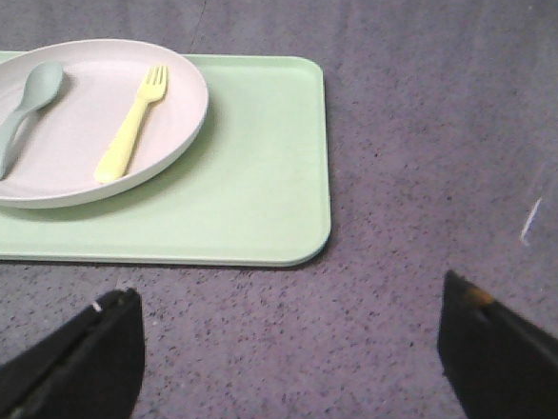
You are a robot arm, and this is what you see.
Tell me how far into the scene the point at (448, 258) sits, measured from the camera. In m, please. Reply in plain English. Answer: The depth is 0.32 metres.
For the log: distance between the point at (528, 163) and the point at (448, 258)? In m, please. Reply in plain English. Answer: Roughly 0.13 metres in a straight line.
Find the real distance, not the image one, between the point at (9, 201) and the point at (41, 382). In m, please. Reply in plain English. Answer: Straight line: 0.29 metres.
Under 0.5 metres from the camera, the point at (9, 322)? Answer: yes
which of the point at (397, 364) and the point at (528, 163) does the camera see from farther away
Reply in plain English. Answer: I'd go with the point at (528, 163).
